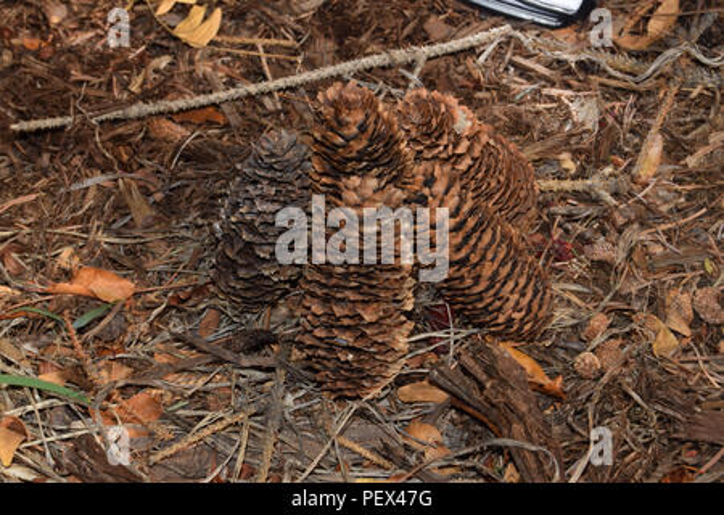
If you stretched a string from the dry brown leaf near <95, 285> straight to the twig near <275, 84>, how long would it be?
0.136 meters

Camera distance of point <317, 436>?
0.477 meters

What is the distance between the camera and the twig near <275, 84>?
0.562 meters

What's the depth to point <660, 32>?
0.599 meters

